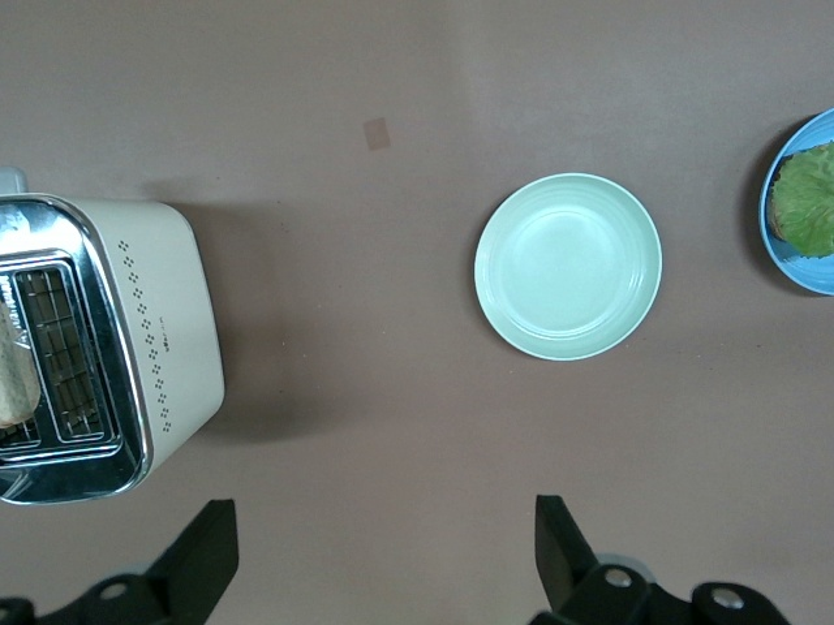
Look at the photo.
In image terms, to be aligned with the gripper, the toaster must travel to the right.
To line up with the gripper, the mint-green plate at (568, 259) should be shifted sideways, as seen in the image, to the left.
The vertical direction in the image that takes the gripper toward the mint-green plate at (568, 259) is up.
